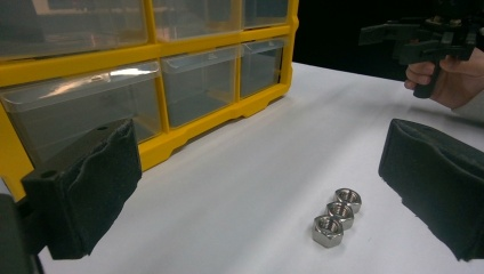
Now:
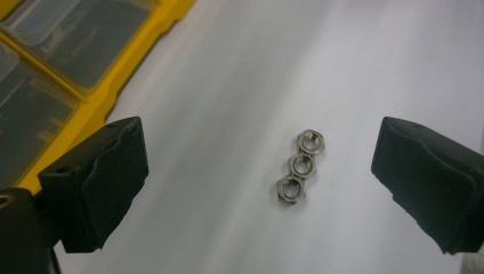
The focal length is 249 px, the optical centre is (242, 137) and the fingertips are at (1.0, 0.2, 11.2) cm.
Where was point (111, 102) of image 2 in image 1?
[182, 142]
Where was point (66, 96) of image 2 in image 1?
[158, 124]
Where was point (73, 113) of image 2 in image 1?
[154, 136]
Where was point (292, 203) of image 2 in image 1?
[329, 241]
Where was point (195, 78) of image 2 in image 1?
[250, 146]
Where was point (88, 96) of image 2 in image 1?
[171, 130]
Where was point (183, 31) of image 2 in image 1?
[246, 123]
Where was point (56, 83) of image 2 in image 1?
[160, 113]
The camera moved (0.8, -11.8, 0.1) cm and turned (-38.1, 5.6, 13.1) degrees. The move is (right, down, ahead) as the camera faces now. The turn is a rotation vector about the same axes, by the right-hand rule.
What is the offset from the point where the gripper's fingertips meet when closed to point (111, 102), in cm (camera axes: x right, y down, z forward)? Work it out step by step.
Same point in image 1: (182, 142)
Lens distortion: small
Without the rotation = (182, 142) rotated by (38.1, -5.6, -13.1) degrees = (118, -29)
Shift in y = -29 - 102 = -131 px
Pixels from centre = -29 - 137 = -166 px
Depth = (focal length * move down - pixels from centre * move ahead) / shift = (249 * (-11.8) - (-166) * 0.1) / (-131) = (-2938.2 - (-16.6)) / (-131) = -2921.6 / (-131) = 22.3 cm
Right of the camera = (x - centre x) * depth / focal length = (111 - 242) * 22.3 / 249 = -11.7 cm
Down from the camera = (y - centre y) * depth / focal length = (102 - 137) * 22.3 / 249 = -3.1 cm
From the fingertips = (right, down, depth) - fingertips = (-11.7, -3.1, 22.3) - (1.0, 0.2, 11.2) = (-12.7, -3.3, 11.1) cm
Between the fingers? no
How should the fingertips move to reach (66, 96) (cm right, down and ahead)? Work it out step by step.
Same point in image 1: (158, 124)
Lens distortion: small
Without the rotation = (158, 124) rotated by (38.1, -5.6, -13.1) degrees = (75, -50)
Shift in y = -50 - 96 = -146 px
Pixels from centre = -50 - 137 = -187 px
Depth = (focal length * move down - pixels from centre * move ahead) / shift = (249 * (-11.8) - (-187) * 0.1) / (-146) = (-2938.2 - (-18.7)) / (-146) = -2919.5 / (-146) = 20.0 cm
Right of the camera ≈ -14.3 cm
Down from the camera ≈ -3.3 cm
From the fingertips = (right, down, depth) - fingertips = (-14.3, -3.3, 20.0) - (1.0, 0.2, 11.2) = (-15.3, -3.5, 8.8) cm
Between the fingers? no
